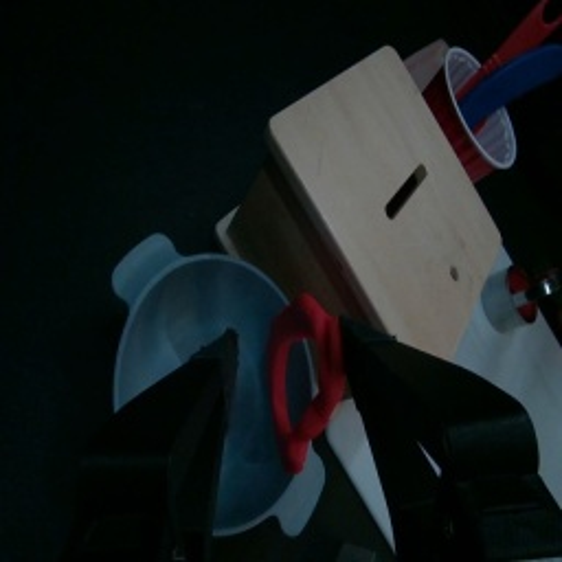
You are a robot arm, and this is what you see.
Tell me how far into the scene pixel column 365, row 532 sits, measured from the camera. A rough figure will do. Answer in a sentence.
The camera is separated from pixel column 365, row 532 by 31 centimetres.
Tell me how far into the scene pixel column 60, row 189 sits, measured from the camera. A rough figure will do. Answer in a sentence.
The camera is separated from pixel column 60, row 189 by 27 centimetres.
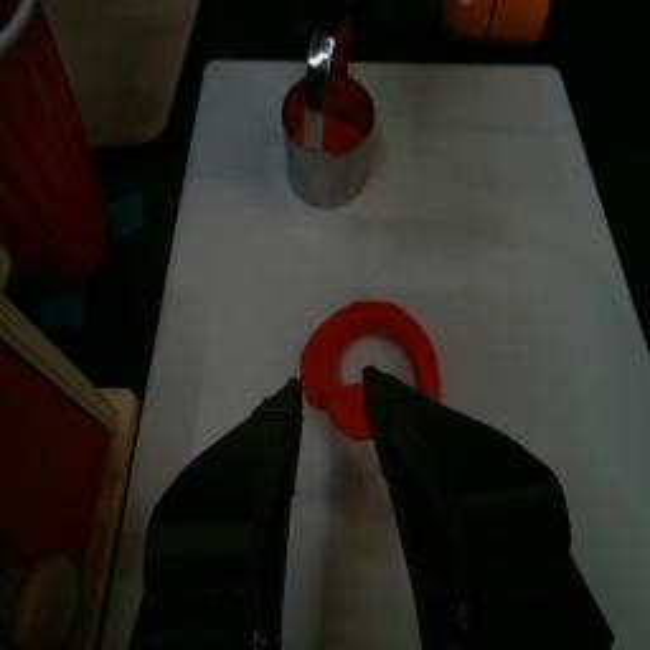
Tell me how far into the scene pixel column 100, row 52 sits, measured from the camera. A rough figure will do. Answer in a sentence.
The camera is separated from pixel column 100, row 52 by 28 centimetres.
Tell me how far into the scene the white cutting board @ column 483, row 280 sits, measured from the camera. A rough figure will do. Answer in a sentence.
The camera is separated from the white cutting board @ column 483, row 280 by 21 centimetres.
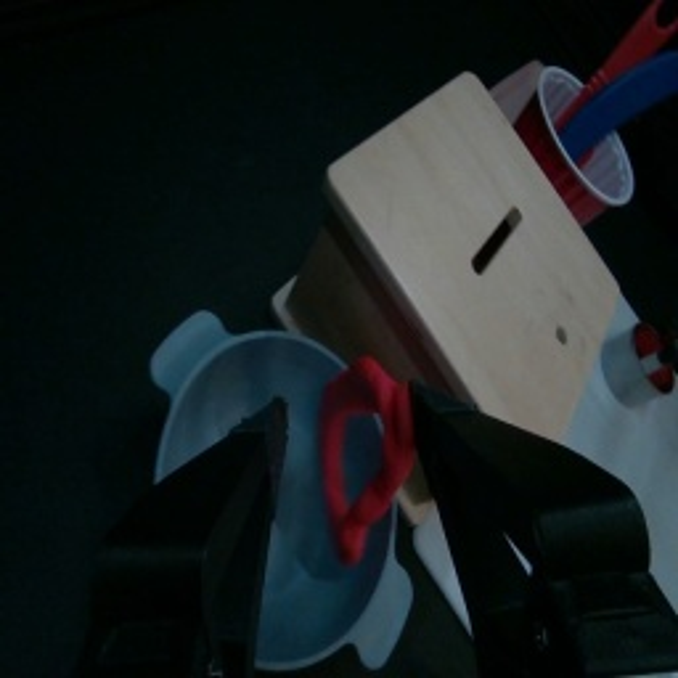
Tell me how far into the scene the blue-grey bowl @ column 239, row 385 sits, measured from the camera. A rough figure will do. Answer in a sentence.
The camera is separated from the blue-grey bowl @ column 239, row 385 by 26 centimetres.
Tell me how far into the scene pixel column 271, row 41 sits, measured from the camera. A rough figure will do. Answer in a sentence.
The camera is separated from pixel column 271, row 41 by 41 centimetres.
